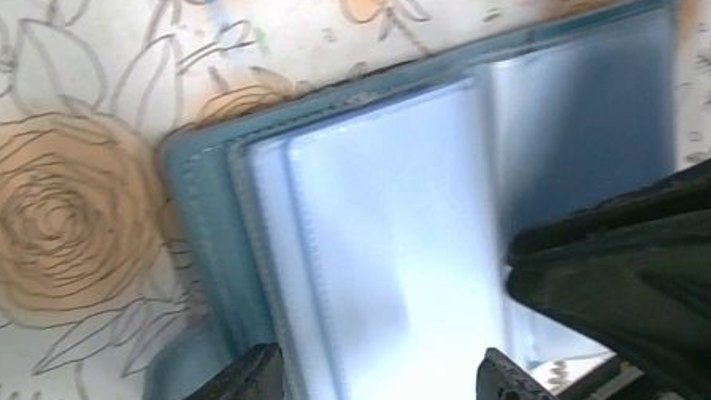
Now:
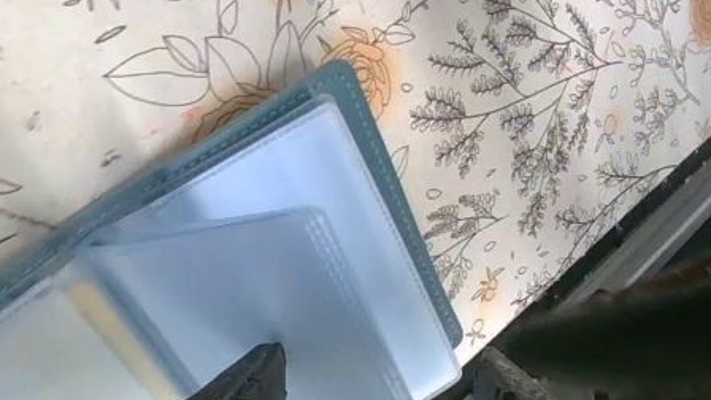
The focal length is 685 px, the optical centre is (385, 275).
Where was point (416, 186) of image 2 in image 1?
[684, 124]
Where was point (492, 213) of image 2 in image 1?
out of view
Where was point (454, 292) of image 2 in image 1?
hidden
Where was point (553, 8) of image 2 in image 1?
out of view
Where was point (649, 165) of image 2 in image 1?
out of view
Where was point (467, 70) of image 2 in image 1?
out of view
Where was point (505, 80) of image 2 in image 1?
out of view
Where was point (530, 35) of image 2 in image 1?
out of view
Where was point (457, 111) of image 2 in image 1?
out of view
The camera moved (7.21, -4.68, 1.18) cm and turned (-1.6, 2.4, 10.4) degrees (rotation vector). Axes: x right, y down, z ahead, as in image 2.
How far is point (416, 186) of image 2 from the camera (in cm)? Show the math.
In image 1: (684, 124)
Lens distortion: small
Corrected for the turn = (684, 124) rotated by (1.6, -2.4, -10.4) degrees = (619, 58)
Parallax in x = 619 - 416 = 203 px
Pixels from centre = 619 - 385 = 234 px
Depth = (focal length · move right - pixels from centre · move ahead) / parallax = (685 · 7.21 - 234 · 1.18) / 203 = (4938.85 - 276.12) / 203 = 4662.73 / 203 = 23.0 cm
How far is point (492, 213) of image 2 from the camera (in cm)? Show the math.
In image 1: out of view, so can't triangulate
Depth by eye ≈ 25.3 cm
